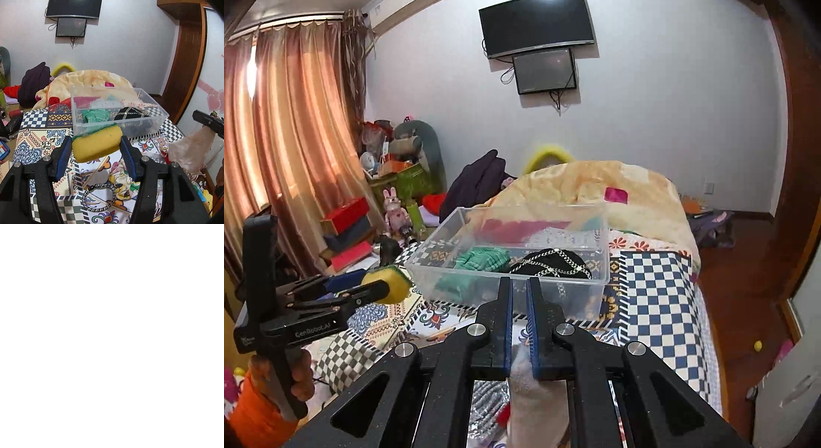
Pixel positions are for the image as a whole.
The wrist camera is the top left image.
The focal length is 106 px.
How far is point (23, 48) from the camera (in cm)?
105.5
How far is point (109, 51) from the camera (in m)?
1.444
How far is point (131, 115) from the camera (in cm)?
28.7
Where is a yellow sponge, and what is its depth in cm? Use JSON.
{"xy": [97, 144], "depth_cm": 11.2}
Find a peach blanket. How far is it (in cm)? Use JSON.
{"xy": [89, 81], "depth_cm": 80.9}
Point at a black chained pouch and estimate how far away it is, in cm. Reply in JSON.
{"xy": [130, 114], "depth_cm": 29.0}
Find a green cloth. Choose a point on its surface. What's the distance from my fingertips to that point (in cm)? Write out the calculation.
Where the fingertips would meet: at (96, 138), depth ~ 13.1 cm
Green cloth: at (94, 115), depth ~ 27.6 cm
Ahead = object depth - fingertip depth = 27.6 - 13.1 = 14.5 cm
Right of the fingertips ~ -0.5 cm
Down from the fingertips ~ -2.3 cm
Total distance = sqrt(ahead**2 + right**2 + down**2) = sqrt(14.5**2 + (-0.5)**2 + (-2.3)**2) = 14.7 cm
